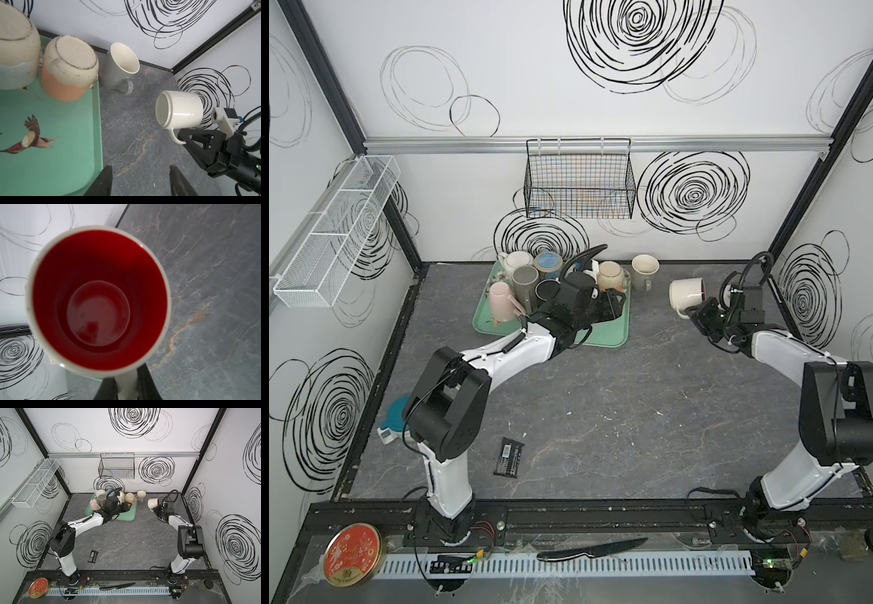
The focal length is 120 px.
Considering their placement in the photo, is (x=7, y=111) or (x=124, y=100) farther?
(x=124, y=100)

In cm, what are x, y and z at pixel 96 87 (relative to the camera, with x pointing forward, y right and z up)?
(31.6, -8.4, 2.5)

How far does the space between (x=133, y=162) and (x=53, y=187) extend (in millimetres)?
163

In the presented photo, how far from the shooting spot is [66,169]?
0.22 meters

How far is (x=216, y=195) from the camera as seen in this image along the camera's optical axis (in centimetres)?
43.4

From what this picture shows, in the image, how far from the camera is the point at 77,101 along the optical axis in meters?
0.29

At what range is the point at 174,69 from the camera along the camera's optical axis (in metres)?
0.68

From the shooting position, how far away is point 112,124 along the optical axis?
0.32 metres

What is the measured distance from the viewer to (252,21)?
441 millimetres

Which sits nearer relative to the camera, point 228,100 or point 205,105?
point 228,100

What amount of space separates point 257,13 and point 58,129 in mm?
726

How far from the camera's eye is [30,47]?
0.620 feet

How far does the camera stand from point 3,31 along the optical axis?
0.17m

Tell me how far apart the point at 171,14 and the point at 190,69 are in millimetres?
326

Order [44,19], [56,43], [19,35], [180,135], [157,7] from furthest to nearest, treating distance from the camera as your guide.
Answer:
[157,7] → [44,19] → [180,135] → [56,43] → [19,35]

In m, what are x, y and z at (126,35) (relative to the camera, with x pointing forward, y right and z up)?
(0.426, -0.010, 0.200)

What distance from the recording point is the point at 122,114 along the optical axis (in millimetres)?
345

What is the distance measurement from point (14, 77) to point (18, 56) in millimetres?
44

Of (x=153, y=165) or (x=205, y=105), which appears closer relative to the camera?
(x=153, y=165)

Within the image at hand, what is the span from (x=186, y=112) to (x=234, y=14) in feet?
1.61

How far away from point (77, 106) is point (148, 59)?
39.7 cm

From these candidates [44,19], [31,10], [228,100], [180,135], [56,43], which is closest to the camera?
[56,43]

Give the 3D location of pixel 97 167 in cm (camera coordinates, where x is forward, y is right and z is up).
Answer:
(24.5, -6.3, -12.7)
